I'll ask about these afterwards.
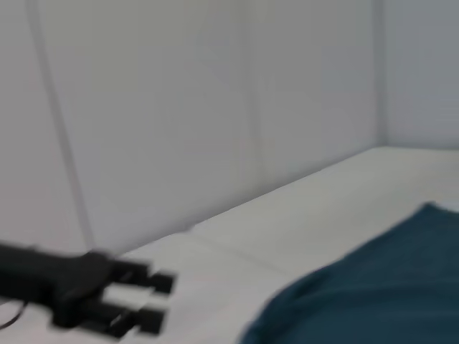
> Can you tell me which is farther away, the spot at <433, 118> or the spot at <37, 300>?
spot at <433, 118>
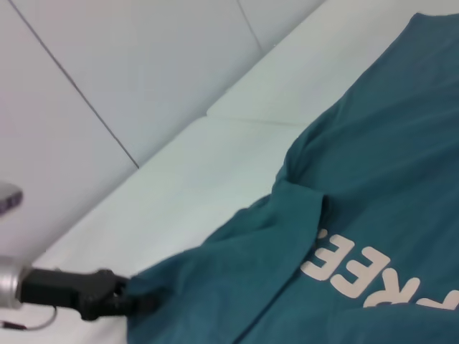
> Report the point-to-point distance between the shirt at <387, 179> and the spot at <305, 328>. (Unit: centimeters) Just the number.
18.3
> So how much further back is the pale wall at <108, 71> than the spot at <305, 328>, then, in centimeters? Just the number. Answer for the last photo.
45.6
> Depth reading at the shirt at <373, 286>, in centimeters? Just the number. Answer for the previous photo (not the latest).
50.6
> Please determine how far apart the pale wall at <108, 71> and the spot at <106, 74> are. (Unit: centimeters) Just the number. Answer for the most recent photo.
0.8
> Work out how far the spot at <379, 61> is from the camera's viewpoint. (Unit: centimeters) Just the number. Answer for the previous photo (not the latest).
107.1
